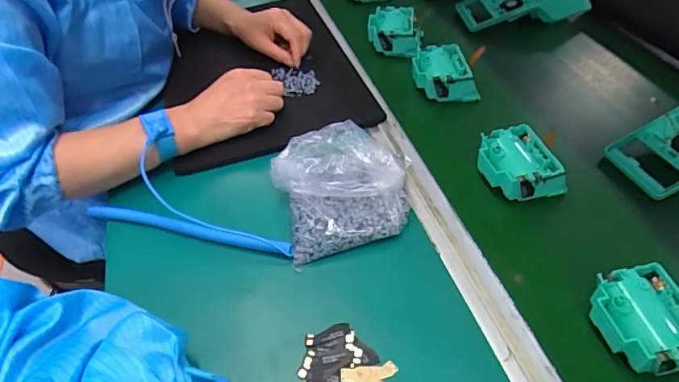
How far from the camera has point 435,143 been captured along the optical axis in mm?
635

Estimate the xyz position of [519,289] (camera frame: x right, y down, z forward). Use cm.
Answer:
(16.3, 9.0, 41.8)

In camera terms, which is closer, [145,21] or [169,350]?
[169,350]

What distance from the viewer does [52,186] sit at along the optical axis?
1.410ft

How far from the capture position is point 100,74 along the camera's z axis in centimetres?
52.8

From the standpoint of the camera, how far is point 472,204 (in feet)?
1.60

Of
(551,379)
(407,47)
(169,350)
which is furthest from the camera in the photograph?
(407,47)

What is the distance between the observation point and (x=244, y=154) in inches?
21.05

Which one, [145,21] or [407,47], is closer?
[145,21]

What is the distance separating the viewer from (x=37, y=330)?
0.964 ft

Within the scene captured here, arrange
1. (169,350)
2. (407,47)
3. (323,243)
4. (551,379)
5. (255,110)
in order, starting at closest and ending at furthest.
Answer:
1. (169,350)
2. (551,379)
3. (323,243)
4. (255,110)
5. (407,47)

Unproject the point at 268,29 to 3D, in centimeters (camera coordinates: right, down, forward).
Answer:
(-9.7, -21.9, 62.5)

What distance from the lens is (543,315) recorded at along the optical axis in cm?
40.7

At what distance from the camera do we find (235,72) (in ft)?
1.76

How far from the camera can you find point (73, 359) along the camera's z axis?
0.27 metres

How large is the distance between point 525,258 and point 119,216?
40.4cm

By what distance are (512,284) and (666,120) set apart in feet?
0.95

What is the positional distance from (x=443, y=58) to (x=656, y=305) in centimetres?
38.9

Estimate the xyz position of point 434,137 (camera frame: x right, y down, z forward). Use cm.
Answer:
(13.0, -7.4, 63.4)

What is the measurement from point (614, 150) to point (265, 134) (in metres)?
0.40

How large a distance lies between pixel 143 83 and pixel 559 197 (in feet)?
1.65

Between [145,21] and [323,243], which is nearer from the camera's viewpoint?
[323,243]

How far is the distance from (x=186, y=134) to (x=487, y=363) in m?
0.37
